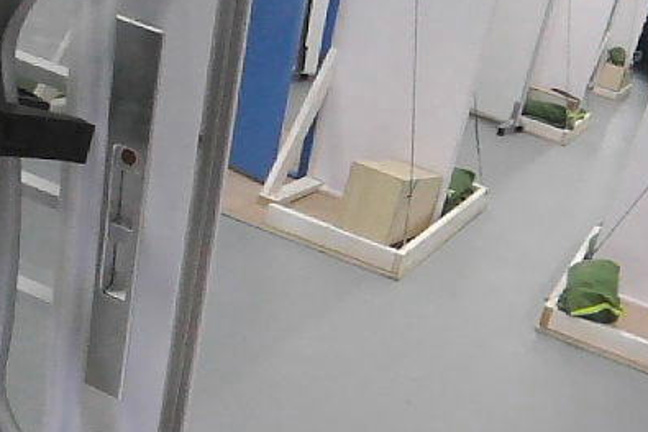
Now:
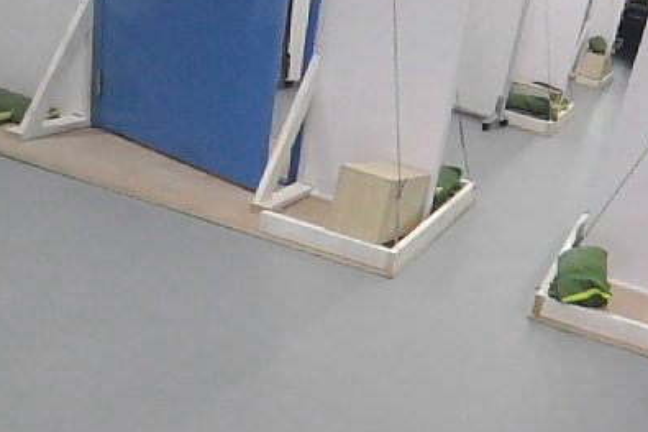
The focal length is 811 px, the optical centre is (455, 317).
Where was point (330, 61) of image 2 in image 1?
[347, 56]
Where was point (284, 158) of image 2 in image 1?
[295, 151]
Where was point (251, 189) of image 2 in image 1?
[260, 181]
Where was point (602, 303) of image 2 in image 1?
[612, 318]
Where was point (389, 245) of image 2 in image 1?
[397, 246]
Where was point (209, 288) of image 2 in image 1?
[209, 280]
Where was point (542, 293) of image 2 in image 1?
[550, 304]
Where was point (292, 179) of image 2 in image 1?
[302, 173]
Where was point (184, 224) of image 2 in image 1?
hidden
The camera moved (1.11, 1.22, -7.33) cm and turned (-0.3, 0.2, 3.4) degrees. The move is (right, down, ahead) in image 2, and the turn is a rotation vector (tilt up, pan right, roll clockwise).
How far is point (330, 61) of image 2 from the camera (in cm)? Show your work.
Same point in image 1: (347, 56)
Lens distortion: small
Without the rotation = (347, 56) rotated by (0.3, -0.2, -3.4) degrees = (328, 58)
Disparity in y = 58 - 61 = -3 px, too small to triangulate
Depth ~ 319.4 cm
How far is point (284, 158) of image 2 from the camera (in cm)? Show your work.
Same point in image 1: (295, 151)
Lens distortion: small
Without the rotation = (295, 151) rotated by (0.3, -0.2, -3.4) degrees = (282, 156)
Disparity in x = 282 - 284 = -2 px, too small to triangulate
Depth ~ 319.6 cm
